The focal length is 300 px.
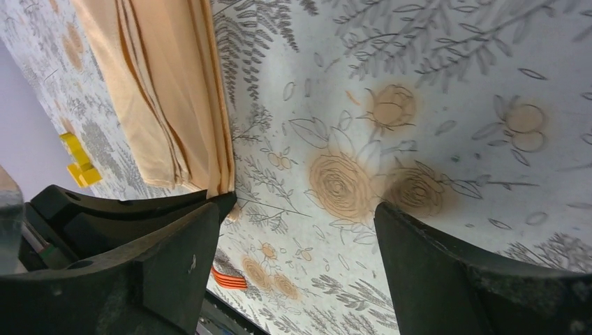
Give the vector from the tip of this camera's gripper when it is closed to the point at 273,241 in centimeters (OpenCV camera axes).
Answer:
(-2.0, 3.8, 9.2)

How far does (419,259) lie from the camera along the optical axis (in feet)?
0.314

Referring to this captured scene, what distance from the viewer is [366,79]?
0.124m

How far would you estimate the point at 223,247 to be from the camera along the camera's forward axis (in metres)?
0.318

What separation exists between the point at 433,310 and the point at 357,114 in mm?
83

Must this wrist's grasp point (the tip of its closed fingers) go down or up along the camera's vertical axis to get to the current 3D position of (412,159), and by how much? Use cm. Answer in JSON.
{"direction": "up", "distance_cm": 2.3}

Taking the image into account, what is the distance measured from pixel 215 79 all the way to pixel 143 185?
0.917 ft

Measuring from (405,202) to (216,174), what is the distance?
0.139 meters

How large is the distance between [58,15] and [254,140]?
294 millimetres

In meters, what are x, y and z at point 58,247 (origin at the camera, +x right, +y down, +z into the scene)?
(-0.112, 0.036, 0.139)

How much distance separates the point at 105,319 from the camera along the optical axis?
0.207ft

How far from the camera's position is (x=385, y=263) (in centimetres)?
13.5

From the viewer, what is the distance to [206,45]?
17.4cm

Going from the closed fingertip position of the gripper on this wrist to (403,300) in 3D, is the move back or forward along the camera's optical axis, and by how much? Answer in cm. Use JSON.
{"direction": "back", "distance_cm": 3.8}

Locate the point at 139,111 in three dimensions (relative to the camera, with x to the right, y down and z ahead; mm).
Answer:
(-140, -52, 263)

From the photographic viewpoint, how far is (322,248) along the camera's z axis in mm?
201

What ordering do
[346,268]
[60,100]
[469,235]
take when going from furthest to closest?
[60,100] → [346,268] → [469,235]

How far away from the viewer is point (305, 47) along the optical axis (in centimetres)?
13.6

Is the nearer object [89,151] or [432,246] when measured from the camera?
[432,246]

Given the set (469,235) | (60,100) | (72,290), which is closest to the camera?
(72,290)

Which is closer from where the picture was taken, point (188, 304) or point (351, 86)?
point (188, 304)

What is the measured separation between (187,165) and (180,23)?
128 mm

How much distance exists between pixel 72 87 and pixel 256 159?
0.364 metres

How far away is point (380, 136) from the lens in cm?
13.2

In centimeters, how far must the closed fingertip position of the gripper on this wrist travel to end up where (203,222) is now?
4.6

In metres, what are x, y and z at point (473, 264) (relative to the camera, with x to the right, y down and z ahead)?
(0.042, 0.022, 0.072)

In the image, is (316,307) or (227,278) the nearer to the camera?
(316,307)
